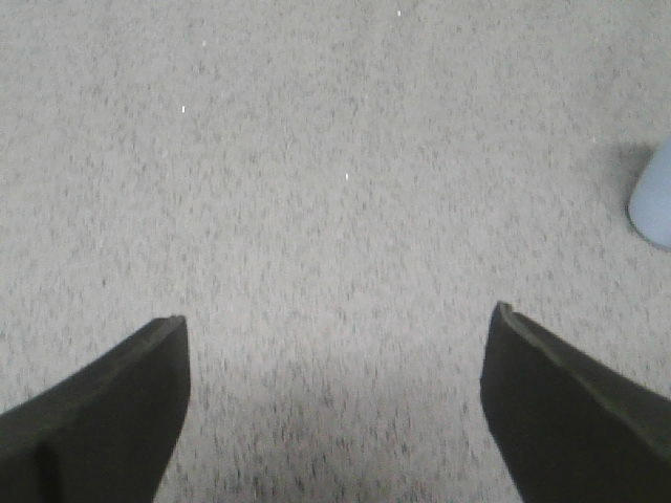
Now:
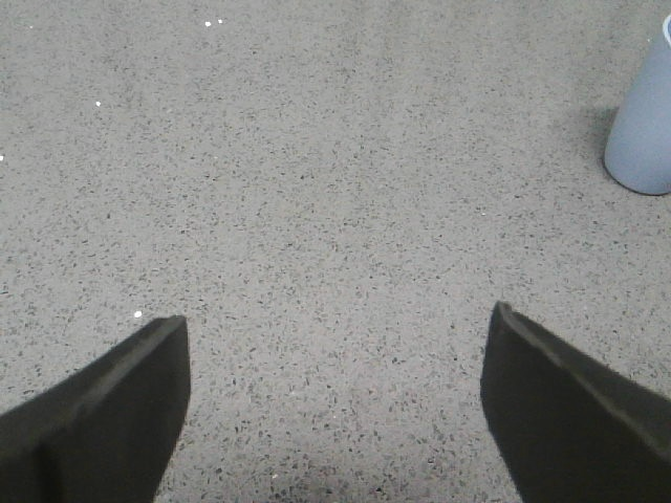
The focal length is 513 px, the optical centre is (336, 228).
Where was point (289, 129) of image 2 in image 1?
[294, 175]
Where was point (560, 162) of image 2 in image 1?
[582, 213]
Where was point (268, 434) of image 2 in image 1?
out of view
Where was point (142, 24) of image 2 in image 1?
[133, 45]
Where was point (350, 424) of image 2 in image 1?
out of view
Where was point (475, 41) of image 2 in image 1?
[494, 61]
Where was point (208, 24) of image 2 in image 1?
[204, 43]
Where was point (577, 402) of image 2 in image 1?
on the gripper
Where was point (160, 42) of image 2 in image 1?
[153, 67]
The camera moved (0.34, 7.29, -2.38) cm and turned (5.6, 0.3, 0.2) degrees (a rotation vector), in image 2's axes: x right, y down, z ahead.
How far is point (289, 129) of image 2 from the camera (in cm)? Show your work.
Same point in image 1: (294, 175)
Lens distortion: small
With the camera's turn undone = (294, 175) rotated by (-5.6, -0.3, -0.2) degrees = (291, 225)
Parallax in y = 225 - 129 = 96 px
Pixels from centre = 225 - 228 = -3 px
Depth = (focal length * move down - pixels from centre * move ahead) / parallax = (513 * 7.29 - (-3) * (-2.38)) / 96 = (3739.77 - 7.14) / 96 = 3732.63 / 96 = 38.9 cm
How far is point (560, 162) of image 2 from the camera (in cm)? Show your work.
Same point in image 1: (582, 213)
Lens distortion: small
With the camera's turn undone = (582, 213) rotated by (-5.6, -0.3, -0.2) degrees = (579, 262)
Parallax in y = 262 - 162 = 100 px
Pixels from centre = 262 - 228 = 34 px
Depth = (focal length * move down - pixels from centre * move ahead) / parallax = (513 * 7.29 - 34 * (-2.38)) / 100 = (3739.77 - (-80.92)) / 100 = 3820.69 / 100 = 38.2 cm
